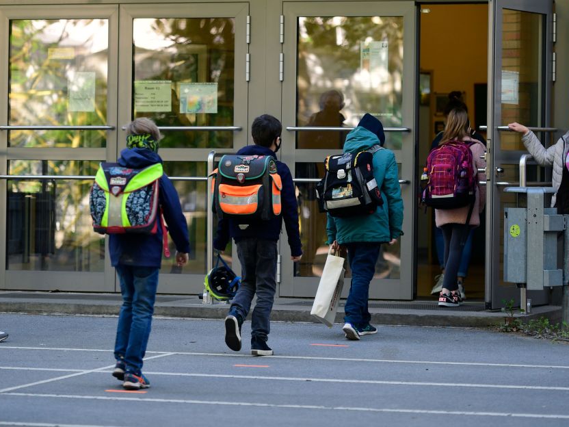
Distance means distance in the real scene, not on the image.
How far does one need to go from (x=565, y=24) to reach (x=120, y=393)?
953 cm

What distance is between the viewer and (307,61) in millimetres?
22378

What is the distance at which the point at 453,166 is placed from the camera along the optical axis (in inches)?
828

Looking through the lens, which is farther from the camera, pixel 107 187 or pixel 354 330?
pixel 354 330

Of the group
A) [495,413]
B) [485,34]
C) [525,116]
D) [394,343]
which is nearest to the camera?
[495,413]

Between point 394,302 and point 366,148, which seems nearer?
point 366,148

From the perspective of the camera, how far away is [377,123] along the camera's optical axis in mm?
18492

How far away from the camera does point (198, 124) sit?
22.8m

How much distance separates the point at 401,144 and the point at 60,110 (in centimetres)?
379

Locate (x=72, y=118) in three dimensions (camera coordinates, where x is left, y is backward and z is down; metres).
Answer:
(2.22, -23.42, -1.00)

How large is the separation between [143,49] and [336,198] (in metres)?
5.63

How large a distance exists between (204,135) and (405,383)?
8.77m

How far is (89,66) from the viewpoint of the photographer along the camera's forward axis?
23.3 metres

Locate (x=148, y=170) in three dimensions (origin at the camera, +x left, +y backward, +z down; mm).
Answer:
(823, -13595, -263)

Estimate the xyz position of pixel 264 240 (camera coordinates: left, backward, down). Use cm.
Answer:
(15, -1620, 20)

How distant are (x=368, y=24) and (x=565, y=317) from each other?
436cm

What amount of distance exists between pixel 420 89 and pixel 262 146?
18.0 meters

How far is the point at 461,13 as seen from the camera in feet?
113

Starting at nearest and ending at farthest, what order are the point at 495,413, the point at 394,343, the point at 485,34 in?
the point at 495,413 → the point at 394,343 → the point at 485,34

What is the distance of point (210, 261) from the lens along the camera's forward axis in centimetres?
2131

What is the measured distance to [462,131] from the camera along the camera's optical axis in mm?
21672

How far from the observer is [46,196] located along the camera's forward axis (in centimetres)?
2346

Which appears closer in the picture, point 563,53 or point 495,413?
point 495,413
